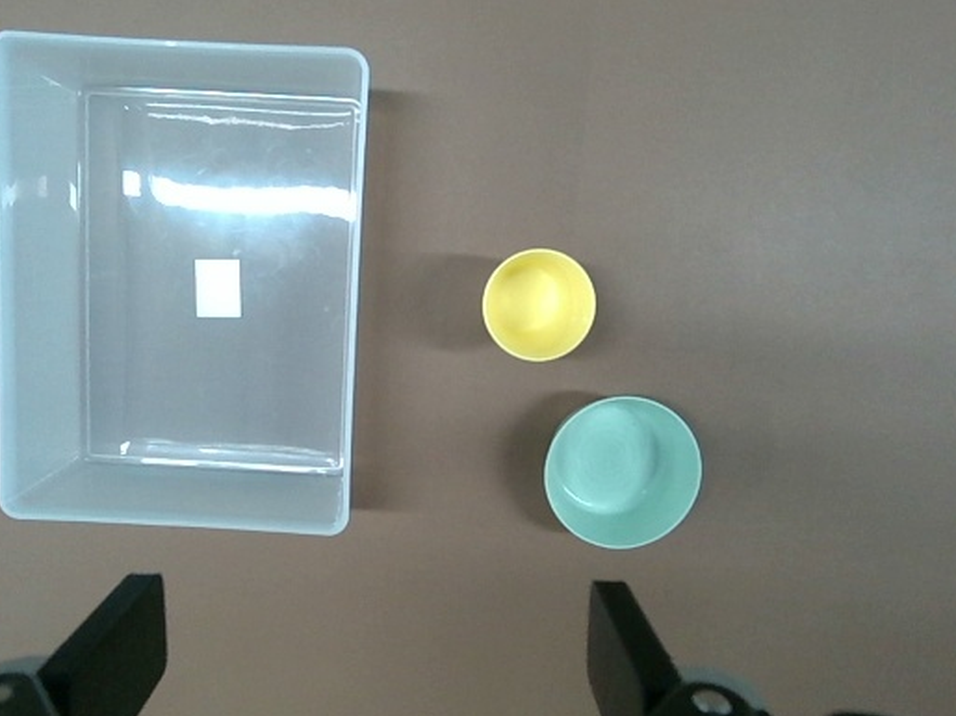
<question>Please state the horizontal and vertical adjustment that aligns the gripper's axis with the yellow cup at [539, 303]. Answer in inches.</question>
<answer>right: 4.0, up: 2.5</answer>
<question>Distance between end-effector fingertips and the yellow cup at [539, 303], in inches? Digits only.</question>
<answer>16.8</answer>
